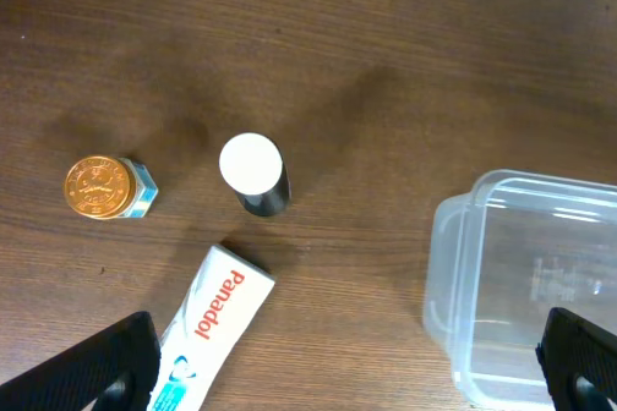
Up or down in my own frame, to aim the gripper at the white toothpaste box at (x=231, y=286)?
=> Down
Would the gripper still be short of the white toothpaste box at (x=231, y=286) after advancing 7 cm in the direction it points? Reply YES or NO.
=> YES
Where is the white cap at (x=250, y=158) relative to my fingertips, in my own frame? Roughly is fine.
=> Left 5 cm; up 0 cm; forward 11 cm
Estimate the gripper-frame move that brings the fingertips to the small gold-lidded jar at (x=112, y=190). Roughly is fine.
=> Left 15 cm; down 3 cm; forward 15 cm
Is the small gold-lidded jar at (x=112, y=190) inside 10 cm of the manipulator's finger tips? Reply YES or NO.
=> NO
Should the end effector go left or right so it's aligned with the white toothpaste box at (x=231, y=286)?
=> Left
